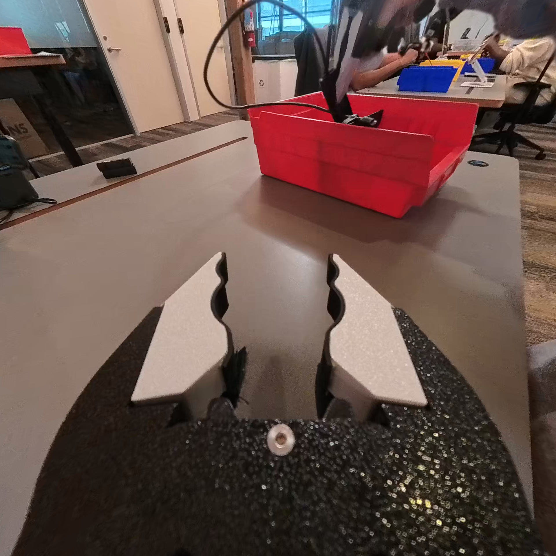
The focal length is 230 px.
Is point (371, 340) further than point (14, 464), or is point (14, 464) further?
point (14, 464)

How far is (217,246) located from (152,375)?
0.23 m

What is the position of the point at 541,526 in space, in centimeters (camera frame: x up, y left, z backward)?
(-13.4, -14.2, -12.6)

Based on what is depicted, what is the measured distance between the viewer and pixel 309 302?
220 mm

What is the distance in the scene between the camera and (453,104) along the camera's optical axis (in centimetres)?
36.1

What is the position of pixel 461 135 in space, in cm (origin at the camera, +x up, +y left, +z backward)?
(22.7, -29.2, -37.1)

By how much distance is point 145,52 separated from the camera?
3.19 m

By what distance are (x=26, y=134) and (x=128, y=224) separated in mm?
3916

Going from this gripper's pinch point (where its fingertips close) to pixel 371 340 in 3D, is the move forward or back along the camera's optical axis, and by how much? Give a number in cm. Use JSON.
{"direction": "back", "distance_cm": 7.4}

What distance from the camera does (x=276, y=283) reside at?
239mm

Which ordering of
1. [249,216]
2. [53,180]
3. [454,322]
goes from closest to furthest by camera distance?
[454,322], [249,216], [53,180]

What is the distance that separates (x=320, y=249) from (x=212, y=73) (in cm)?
528.0

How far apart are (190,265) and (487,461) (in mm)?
261

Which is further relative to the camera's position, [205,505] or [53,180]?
[53,180]

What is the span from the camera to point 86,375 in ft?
0.57

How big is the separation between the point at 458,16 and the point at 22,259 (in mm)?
4672

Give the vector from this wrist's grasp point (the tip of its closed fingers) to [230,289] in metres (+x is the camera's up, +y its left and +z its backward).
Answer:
(-0.026, 0.048, -0.082)

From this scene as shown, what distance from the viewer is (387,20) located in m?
0.30

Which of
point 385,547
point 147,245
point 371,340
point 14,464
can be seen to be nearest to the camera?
point 385,547

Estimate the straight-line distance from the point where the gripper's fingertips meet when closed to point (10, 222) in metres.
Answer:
0.44

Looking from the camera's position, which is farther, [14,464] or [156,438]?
[14,464]

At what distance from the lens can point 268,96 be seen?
3.95 m

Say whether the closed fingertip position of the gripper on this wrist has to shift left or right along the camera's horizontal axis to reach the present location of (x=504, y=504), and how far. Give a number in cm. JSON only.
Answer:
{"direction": "right", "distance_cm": 4.3}

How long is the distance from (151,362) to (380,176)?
1.050 feet

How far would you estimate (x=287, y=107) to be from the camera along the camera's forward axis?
427 millimetres

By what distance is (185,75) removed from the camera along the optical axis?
3.66 meters

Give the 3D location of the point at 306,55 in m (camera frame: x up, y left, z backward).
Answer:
(1.620, -0.208, -1.698)
